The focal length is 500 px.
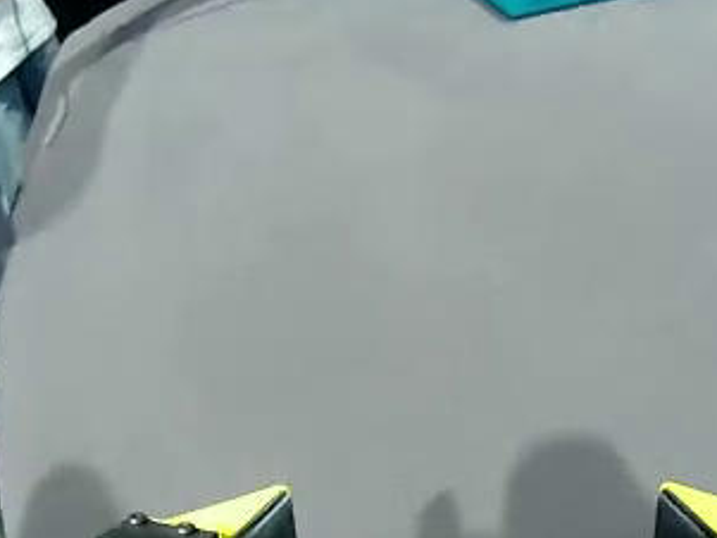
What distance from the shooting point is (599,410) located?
9.98 inches

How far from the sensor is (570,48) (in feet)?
1.42

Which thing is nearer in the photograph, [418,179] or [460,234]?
[460,234]

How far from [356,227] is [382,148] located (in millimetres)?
81

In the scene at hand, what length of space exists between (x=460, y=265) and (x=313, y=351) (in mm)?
111

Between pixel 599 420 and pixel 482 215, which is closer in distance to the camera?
pixel 599 420

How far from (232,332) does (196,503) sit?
0.390 feet

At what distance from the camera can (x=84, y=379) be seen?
1.183ft

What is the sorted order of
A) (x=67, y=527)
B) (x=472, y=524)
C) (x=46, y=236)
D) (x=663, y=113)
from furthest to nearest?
(x=46, y=236), (x=663, y=113), (x=67, y=527), (x=472, y=524)

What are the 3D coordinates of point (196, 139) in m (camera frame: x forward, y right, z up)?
(0.480, -0.166, 0.130)

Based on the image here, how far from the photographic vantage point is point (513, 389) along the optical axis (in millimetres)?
275

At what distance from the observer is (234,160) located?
44.3cm

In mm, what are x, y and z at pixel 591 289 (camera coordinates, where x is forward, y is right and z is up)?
(295, 146, -11)

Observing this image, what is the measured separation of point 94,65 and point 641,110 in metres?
0.77

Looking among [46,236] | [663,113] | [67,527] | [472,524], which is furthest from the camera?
[46,236]

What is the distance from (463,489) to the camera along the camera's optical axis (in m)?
0.25

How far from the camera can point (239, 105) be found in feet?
1.61

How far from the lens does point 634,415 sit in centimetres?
24.6

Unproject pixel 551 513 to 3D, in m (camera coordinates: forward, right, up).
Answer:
(0.232, 0.098, -0.130)

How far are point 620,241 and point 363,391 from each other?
197 millimetres

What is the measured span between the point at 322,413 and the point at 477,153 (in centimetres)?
22.5

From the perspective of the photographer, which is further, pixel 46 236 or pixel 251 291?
pixel 46 236

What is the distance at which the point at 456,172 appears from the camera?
1.221 feet
